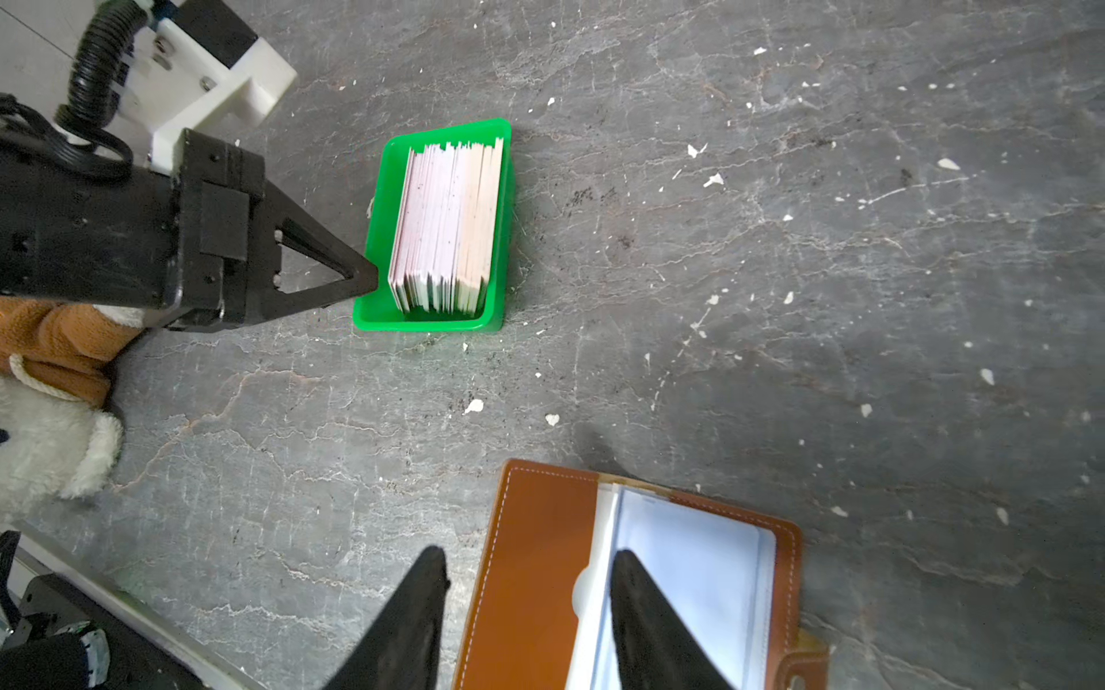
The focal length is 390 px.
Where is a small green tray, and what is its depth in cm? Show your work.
Pixel: (377, 314)
Endpoints: (426, 331), (445, 128)
Span in pixels = √((445 - 426)² + (331 - 128)²) = 204 px
True span ≈ 13.5 cm
Depth = focal length × true span / span in pixels = 390 × 13.5 / 204 = 25.8 cm
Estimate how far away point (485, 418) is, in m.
0.244
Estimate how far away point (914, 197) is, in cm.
20.3
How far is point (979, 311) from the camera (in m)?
0.184
